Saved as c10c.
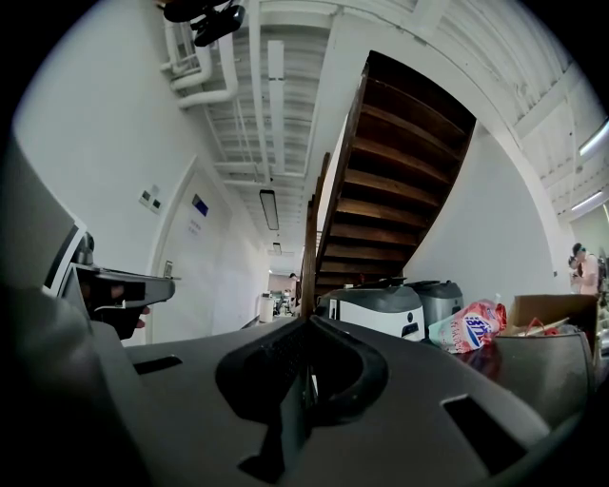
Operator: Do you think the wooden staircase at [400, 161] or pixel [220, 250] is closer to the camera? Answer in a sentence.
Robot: Between the wooden staircase at [400, 161] and pixel [220, 250], the one more in the foreground is the wooden staircase at [400, 161].
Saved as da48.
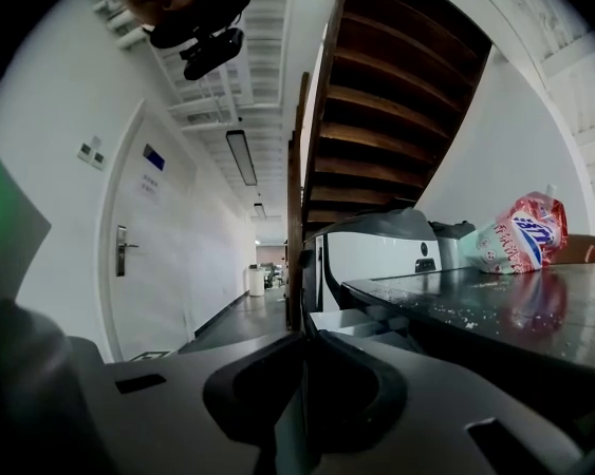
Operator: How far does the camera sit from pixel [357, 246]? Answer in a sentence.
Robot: From the look of it, pixel [357, 246] is 0.55 m from the camera.
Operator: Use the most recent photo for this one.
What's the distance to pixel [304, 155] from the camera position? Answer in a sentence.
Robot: Pixel [304, 155] lies at roughly 1.81 m from the camera.
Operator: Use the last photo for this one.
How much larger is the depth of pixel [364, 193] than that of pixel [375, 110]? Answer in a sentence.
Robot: From the viewpoint, pixel [364, 193] is farther than pixel [375, 110] by approximately 0.64 m.
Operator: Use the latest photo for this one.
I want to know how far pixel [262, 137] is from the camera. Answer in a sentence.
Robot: The distance between the lens and pixel [262, 137] is 2.19 m.
